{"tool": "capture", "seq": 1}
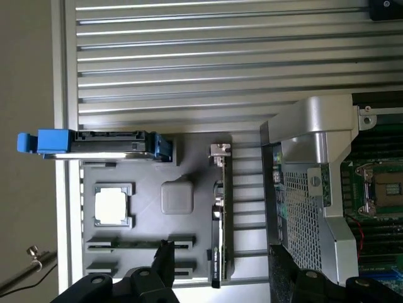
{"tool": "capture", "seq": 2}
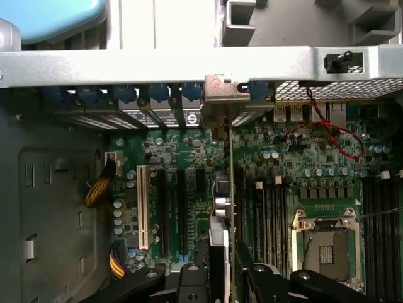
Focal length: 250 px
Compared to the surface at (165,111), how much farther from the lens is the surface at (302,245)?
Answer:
3.5 inches
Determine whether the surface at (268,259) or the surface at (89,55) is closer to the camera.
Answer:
The surface at (89,55)
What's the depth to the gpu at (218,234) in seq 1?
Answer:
11.2 inches
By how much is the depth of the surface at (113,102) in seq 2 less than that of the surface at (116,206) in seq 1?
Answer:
7.5 inches
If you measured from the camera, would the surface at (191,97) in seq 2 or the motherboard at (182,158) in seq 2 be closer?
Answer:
The surface at (191,97) in seq 2
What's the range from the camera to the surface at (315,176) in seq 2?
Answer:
10.7 inches
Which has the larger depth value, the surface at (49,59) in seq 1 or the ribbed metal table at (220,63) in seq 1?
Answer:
The surface at (49,59) in seq 1
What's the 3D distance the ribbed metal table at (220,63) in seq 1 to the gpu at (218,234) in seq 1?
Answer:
9.7 inches
